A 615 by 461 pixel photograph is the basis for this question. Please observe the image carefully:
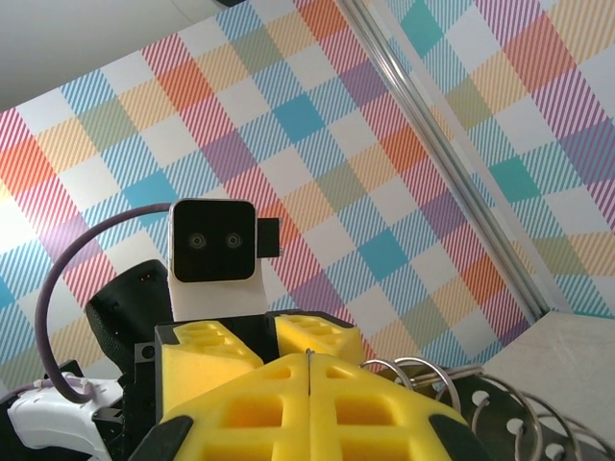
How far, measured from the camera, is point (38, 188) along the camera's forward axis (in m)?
0.717

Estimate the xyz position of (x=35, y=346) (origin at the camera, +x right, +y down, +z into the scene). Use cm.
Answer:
(-49.3, 21.1, 68.8)

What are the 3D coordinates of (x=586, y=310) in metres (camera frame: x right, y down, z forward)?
(0.568, 0.158, 0.749)

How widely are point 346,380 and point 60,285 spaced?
787 millimetres

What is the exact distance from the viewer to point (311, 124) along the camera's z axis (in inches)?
32.48

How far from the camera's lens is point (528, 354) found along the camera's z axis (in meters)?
0.718

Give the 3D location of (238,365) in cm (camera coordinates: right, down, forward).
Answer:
(-1.9, 3.9, 10.9)

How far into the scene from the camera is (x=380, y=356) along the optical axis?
31.43 inches

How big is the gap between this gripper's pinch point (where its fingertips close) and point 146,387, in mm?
110

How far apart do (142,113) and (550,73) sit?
0.727 m

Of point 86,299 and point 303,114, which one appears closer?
point 86,299

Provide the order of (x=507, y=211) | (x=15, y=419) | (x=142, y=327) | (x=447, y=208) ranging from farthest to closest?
1. (x=447, y=208)
2. (x=507, y=211)
3. (x=15, y=419)
4. (x=142, y=327)

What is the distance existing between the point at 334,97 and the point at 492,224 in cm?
45.5

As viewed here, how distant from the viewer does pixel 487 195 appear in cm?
82.7

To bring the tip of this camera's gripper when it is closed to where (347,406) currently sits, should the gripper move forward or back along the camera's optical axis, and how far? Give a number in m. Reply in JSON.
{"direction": "back", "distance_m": 0.022}

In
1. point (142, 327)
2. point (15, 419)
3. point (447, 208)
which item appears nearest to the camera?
point (142, 327)

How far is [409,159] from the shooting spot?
856 mm

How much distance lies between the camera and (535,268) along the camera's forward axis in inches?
32.17

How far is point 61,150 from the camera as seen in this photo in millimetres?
731

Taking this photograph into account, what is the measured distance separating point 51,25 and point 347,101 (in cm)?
193.6

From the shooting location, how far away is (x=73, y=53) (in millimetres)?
2150

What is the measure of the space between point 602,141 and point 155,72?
80.6 centimetres

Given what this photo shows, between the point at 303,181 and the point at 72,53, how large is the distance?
6.865 ft

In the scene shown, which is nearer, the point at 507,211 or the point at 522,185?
the point at 522,185

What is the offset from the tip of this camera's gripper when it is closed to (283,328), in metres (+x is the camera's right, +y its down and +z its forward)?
(-0.010, 0.007, 0.069)

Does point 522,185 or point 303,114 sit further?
point 303,114

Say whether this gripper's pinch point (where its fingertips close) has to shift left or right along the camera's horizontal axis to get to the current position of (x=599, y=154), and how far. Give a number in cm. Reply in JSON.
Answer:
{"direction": "right", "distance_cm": 44.6}
